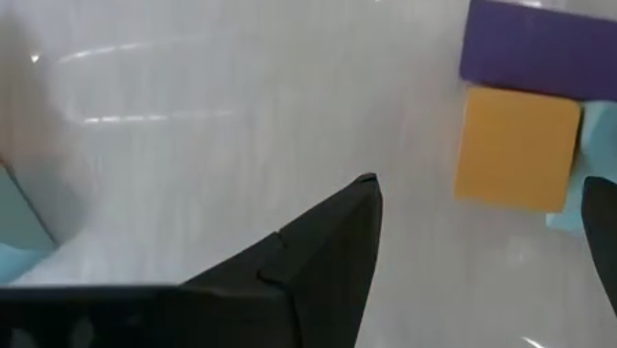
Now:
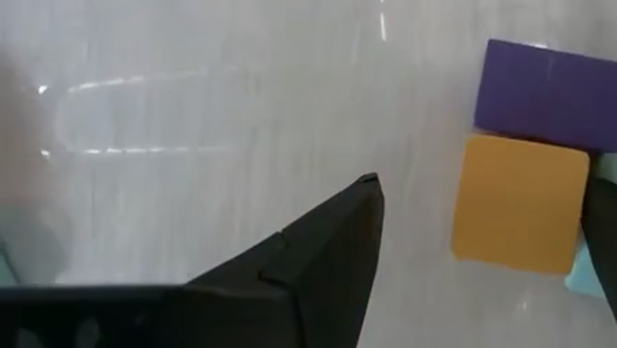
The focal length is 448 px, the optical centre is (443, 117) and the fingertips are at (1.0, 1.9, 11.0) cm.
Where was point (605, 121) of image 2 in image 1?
[580, 72]
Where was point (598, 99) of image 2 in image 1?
[577, 51]
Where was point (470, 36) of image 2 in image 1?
out of view
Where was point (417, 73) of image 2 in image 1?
[408, 30]
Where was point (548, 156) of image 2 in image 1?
[541, 107]
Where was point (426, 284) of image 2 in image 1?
[429, 224]
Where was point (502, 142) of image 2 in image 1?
[498, 94]
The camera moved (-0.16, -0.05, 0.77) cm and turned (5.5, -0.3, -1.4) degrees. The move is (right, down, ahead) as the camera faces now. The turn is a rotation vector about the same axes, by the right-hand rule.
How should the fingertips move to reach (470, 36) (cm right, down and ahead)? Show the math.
Same point in image 1: out of view, so can't triangulate
Estimated depth ≈ 14.1 cm
Right of the camera = (x − centre x) × depth / focal length = (470 − 443) × 14.1 / 448 = 0.8 cm
Down from the camera = (y − centre y) × depth / focal length = (36 − 117) × 14.1 / 448 = -2.5 cm
From the fingertips = (right, down, depth) − fingertips = (0.8, -2.5, 14.1) − (1.0, 1.9, 11.0) = (-0.2, -4.4, 3.1) cm
Between the fingers? no
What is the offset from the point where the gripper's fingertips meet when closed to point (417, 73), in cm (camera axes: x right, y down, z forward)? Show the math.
Same point in image 1: (408, 30)
Lens distortion: small
With the camera's turn undone = (408, 30) rotated by (-5.5, 0.3, 1.4) degrees = (412, 73)
Shift in x = 412 − 417 = -5 px, too small to triangulate
Estimated depth ≈ 14.2 cm
Right of the camera = (x − centre x) × depth / focal length = (417 − 443) × 14.2 / 448 = -0.8 cm
Down from the camera = (y − centre y) × depth / focal length = (73 − 117) × 14.2 / 448 = -1.4 cm
From the fingertips = (right, down, depth) − fingertips = (-0.8, -1.4, 14.2) − (1.0, 1.9, 11.0) = (-1.8, -3.3, 3.2) cm
Between the fingers? no
